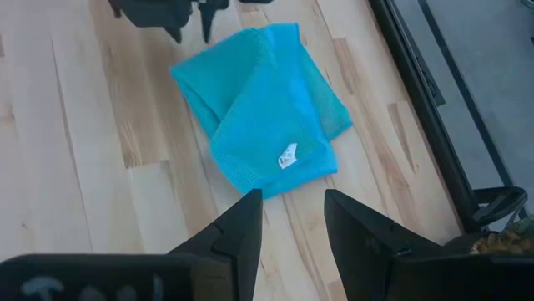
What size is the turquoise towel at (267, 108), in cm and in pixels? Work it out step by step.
True span ≈ 20.0 cm
Opposite edges: (231, 36), (304, 183)
Span in the image = √((304 - 231)² + (183 - 36)²) = 164 px
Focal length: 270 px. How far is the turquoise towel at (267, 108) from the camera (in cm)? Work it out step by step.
Depth = focal length × true span / span in the image = 270 × 20.0 / 164 = 32.9 cm
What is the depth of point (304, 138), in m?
0.338
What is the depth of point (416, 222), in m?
0.360
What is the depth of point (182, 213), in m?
0.286
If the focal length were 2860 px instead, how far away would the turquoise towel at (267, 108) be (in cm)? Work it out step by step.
Depth = focal length × true span / span in the image = 2860 × 20.0 / 164 = 348.8 cm
